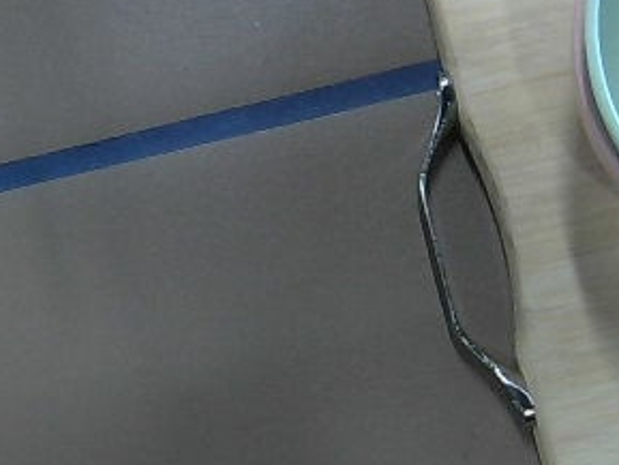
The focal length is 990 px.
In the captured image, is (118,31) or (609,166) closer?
(609,166)

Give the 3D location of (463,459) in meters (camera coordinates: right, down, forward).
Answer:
(0.051, 0.076, 0.338)

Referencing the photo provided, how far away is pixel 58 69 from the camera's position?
0.35 meters

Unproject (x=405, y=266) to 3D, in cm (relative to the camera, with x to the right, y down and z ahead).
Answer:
(3.2, 1.2, 34.4)

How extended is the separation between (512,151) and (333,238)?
0.06m

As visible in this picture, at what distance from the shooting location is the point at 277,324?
0.34 metres

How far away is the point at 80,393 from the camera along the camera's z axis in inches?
13.50

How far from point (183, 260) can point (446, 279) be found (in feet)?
0.29

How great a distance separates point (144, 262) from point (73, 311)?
31 mm

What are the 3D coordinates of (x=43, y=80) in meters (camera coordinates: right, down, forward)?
(-0.096, -0.056, 0.353)

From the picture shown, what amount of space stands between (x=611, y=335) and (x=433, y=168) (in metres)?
0.08

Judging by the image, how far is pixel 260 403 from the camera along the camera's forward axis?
13.43 inches

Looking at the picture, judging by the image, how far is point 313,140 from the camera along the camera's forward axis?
348 millimetres

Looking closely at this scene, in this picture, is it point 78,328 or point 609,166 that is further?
point 78,328

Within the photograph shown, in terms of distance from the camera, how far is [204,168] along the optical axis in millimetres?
348

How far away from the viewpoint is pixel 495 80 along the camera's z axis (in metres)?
0.33

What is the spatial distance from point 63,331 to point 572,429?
0.17m

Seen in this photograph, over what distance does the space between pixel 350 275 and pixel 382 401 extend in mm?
44

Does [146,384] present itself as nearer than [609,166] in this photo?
No

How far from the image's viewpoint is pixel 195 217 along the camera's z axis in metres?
0.35

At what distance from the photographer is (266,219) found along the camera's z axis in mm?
346
